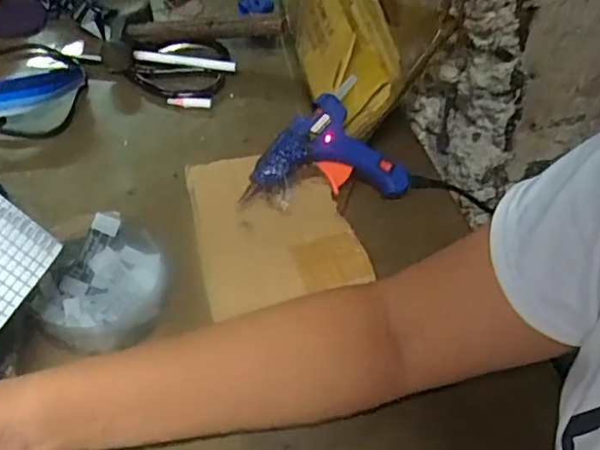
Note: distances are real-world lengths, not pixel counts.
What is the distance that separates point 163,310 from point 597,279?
29.3 centimetres

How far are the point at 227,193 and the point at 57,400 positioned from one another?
0.248 meters

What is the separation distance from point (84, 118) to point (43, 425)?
0.365m

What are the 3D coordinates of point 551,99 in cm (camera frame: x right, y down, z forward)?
(22.1, -11.0, 52.7)

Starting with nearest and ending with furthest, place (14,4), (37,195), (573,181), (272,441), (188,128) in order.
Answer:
(573,181) → (272,441) → (37,195) → (188,128) → (14,4)

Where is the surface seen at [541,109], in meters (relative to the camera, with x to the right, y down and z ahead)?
(0.214, -0.102, 0.534)

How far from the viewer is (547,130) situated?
21.96 inches

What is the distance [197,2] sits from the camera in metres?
0.724

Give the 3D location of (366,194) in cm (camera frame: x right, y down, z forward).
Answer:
(5.6, -2.6, 51.2)

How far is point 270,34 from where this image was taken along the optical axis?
643mm

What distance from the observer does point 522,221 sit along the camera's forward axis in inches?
11.31

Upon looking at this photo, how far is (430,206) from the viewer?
51.6cm

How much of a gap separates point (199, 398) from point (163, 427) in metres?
0.025

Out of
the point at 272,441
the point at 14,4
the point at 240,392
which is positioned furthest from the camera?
the point at 14,4

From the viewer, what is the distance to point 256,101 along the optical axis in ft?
2.016

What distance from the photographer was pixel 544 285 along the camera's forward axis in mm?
274

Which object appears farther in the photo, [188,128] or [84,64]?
[84,64]

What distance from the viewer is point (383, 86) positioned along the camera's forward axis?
516mm

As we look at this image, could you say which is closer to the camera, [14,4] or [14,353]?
[14,353]

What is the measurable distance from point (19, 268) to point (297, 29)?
406mm

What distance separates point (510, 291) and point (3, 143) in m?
0.472

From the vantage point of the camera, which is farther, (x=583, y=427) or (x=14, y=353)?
(x=14, y=353)

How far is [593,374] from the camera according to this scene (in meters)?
0.275
